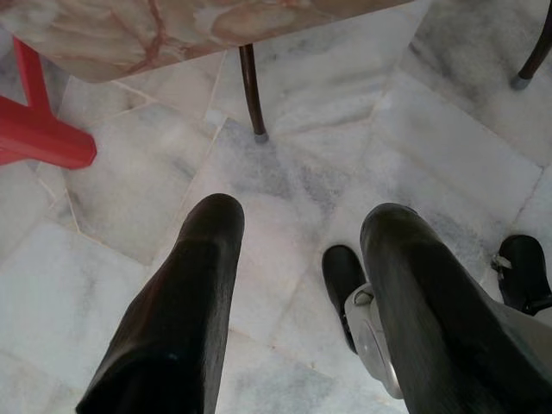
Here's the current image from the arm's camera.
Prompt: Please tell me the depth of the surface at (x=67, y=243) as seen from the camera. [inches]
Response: 27.7

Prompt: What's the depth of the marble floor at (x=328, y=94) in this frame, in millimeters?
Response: 662

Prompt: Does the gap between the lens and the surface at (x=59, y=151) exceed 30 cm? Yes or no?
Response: yes

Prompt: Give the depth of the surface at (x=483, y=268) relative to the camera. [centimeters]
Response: 61.8

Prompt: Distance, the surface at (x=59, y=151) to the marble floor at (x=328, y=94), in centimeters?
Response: 50.2

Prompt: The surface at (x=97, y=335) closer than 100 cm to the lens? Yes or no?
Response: yes

